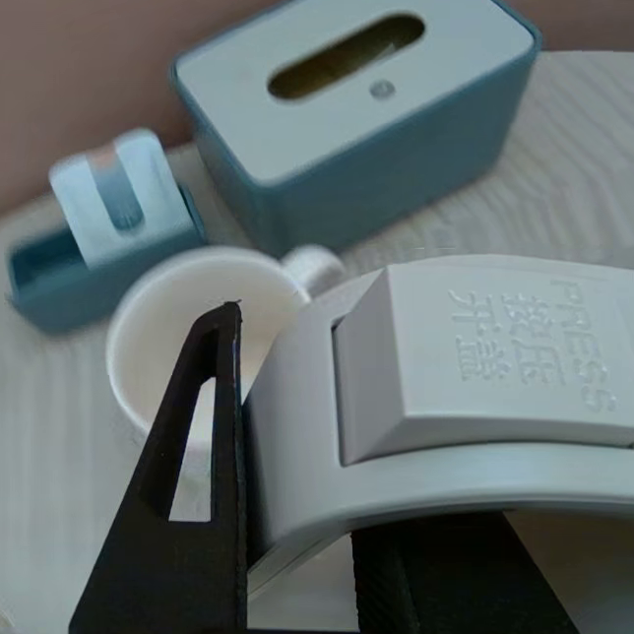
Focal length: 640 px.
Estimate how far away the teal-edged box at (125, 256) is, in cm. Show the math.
True span ≈ 12.1 cm
Edges: (9, 299), (203, 229)
Span in pixels = √((203 − 9)² + (299 − 229)²) = 206 px
Depth = focal length × true span / span in pixels = 640 × 12.1 / 206 = 37.6 cm
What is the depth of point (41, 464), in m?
0.383
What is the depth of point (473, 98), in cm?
36.1
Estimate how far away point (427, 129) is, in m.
0.364
